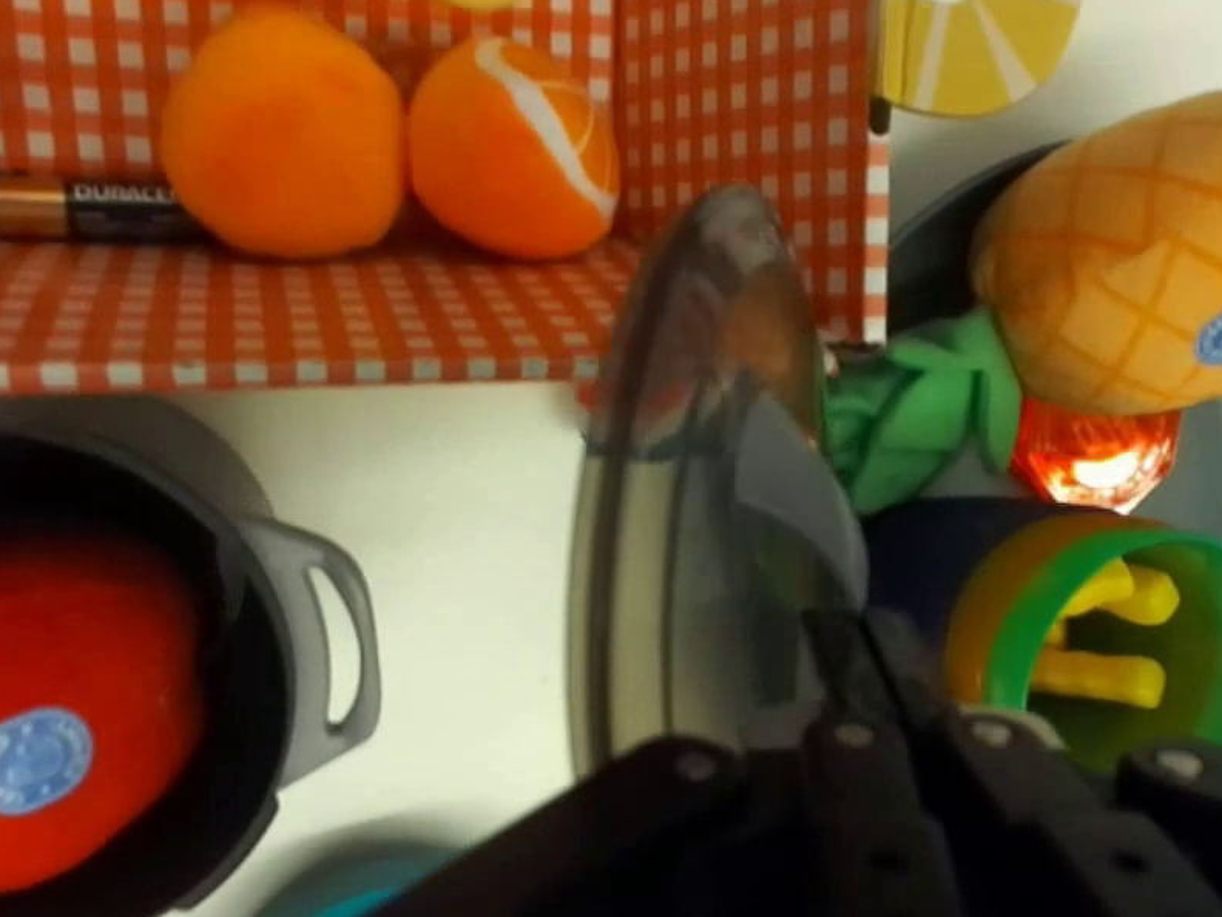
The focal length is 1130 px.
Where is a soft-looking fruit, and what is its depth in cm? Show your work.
Position in the image: (516, 162)
Edge pixels: (409, 148), (616, 148)
Apparent size = 616 - 409 = 207 px
Real size ~ 4.8 cm
Depth = focal length * real size / apparent size = 1130 * 4.8 / 207 = 26.2 cm
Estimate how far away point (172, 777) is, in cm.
25.0
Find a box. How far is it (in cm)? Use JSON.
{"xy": [721, 65], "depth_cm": 27.4}
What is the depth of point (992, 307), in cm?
32.2
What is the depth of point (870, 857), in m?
0.098
